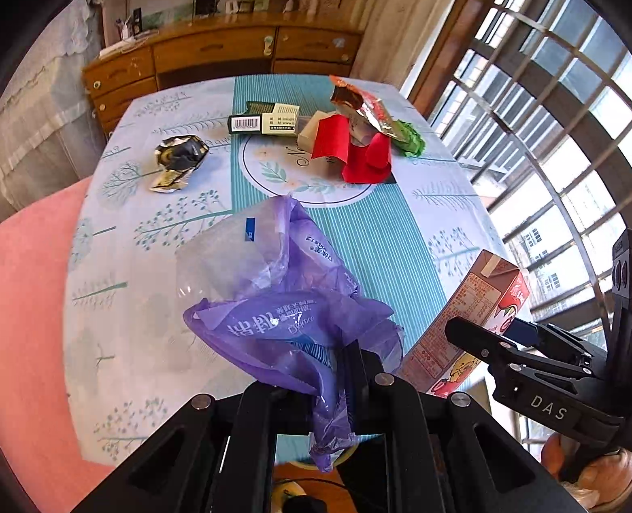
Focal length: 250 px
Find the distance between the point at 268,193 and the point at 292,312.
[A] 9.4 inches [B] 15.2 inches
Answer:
[A] 9.4 inches
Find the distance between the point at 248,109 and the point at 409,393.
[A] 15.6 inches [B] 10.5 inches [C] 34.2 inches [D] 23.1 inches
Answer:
[A] 15.6 inches
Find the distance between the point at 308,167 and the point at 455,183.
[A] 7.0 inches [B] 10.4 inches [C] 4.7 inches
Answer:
[B] 10.4 inches
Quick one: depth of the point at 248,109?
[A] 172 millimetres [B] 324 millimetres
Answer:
[B] 324 millimetres
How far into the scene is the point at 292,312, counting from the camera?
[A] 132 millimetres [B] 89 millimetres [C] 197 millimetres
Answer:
[B] 89 millimetres
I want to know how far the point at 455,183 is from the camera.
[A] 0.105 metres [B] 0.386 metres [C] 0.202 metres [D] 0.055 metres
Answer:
[B] 0.386 metres
